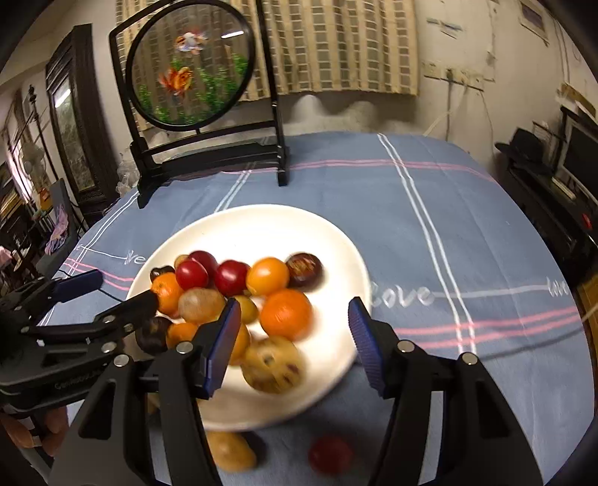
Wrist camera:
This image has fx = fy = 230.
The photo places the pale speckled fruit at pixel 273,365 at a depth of 14 centimeters.
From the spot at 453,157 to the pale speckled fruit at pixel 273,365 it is 51 centimeters.
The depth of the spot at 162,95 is 34 centimeters.
